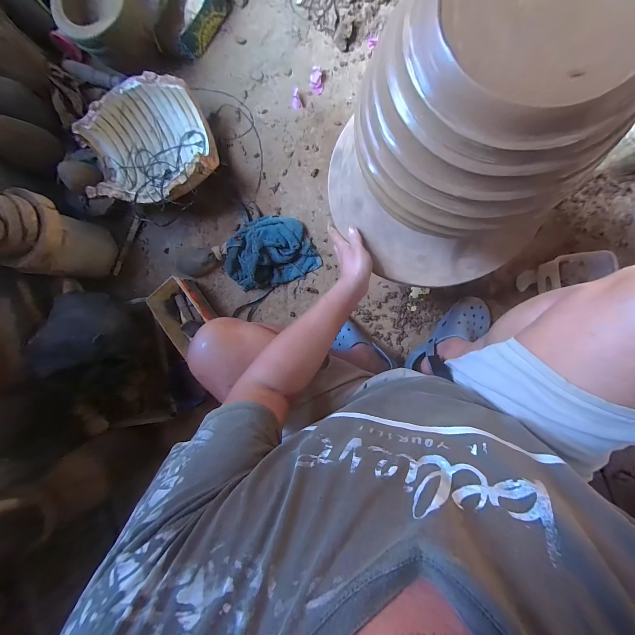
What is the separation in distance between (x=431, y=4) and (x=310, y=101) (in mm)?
715

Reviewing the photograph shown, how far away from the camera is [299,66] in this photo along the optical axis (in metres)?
0.810

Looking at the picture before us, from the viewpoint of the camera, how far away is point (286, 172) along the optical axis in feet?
2.722

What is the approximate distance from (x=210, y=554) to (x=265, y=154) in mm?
928

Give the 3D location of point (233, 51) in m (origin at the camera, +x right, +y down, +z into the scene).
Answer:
(-0.252, -0.802, 0.832)

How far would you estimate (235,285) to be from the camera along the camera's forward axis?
0.857 m

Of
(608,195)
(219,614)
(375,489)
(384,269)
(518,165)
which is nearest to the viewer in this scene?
(219,614)

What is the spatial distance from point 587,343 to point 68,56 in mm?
1404

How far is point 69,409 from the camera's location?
761 mm

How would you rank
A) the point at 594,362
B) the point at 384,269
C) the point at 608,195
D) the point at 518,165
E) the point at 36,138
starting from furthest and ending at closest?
the point at 36,138 > the point at 608,195 > the point at 384,269 > the point at 594,362 > the point at 518,165

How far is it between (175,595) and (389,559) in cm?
12.7

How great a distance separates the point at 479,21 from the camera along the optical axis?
21.4 centimetres

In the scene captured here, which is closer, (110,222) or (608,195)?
(608,195)

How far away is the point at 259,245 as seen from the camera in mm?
776

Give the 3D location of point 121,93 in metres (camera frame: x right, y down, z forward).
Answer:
(-0.518, -0.591, 0.731)

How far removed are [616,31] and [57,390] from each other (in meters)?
1.102

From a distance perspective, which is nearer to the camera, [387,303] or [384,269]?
[384,269]

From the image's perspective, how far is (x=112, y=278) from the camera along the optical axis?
0.947m

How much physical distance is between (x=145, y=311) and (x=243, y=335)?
541 millimetres

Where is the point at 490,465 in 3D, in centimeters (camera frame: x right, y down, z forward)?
(15.2, 13.0, 24.3)

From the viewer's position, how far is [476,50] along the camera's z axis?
217 millimetres

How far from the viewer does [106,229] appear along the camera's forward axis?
0.891 meters

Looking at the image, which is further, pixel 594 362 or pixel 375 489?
pixel 594 362
